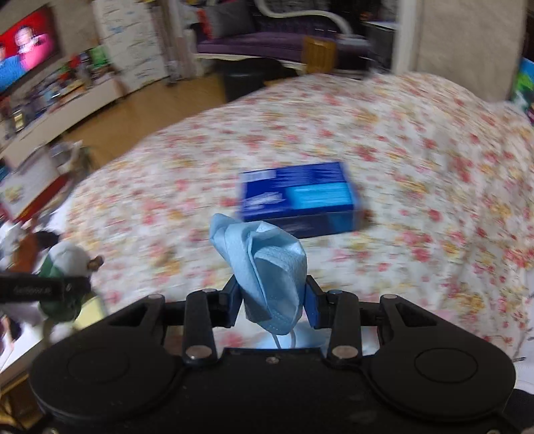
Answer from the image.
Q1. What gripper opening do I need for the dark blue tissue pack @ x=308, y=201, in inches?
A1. 3.8 inches

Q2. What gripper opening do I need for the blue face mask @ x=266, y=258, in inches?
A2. 1.4 inches

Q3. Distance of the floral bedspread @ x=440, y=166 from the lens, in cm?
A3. 38.6 centimetres

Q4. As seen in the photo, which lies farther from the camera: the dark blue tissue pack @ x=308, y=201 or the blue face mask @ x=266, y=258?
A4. the dark blue tissue pack

